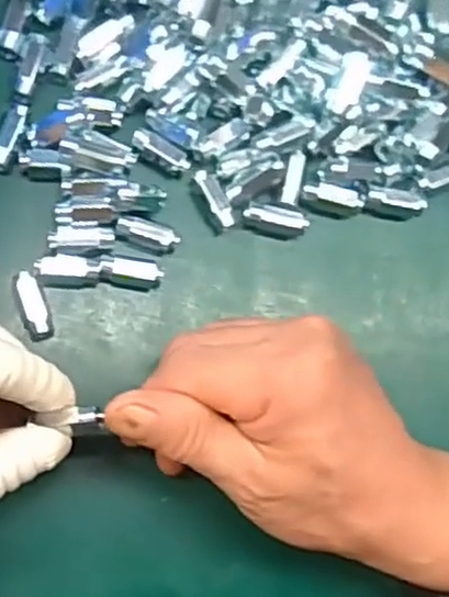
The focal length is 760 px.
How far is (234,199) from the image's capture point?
1.124 feet

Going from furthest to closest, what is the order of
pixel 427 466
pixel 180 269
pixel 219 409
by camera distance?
pixel 180 269, pixel 427 466, pixel 219 409

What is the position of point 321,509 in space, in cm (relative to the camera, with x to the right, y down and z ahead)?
(3.5, 7.7, 26.8)

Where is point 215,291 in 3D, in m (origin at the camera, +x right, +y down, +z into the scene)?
(-0.004, -0.002, 0.342)

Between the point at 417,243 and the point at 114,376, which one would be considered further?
the point at 417,243

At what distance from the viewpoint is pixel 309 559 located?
1.066ft

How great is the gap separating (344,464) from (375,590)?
0.314 feet

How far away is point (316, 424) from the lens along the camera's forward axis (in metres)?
0.26

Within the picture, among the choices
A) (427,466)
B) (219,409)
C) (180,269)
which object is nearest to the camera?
(219,409)

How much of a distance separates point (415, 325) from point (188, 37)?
0.533 feet

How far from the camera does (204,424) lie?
26.9 centimetres

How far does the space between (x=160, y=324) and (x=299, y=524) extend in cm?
11.0

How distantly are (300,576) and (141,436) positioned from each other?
0.12 m

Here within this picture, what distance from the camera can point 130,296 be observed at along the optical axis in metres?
0.34

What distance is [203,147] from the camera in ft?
1.13

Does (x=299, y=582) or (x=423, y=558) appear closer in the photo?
(x=423, y=558)

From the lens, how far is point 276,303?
34.6cm

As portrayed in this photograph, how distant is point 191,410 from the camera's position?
0.27 metres

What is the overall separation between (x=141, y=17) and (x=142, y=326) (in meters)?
0.13

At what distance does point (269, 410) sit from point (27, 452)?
0.09 m

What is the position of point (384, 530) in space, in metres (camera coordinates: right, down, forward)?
(0.059, 0.087, 0.276)

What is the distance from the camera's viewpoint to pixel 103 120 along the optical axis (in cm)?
33.8

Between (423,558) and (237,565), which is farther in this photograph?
(237,565)
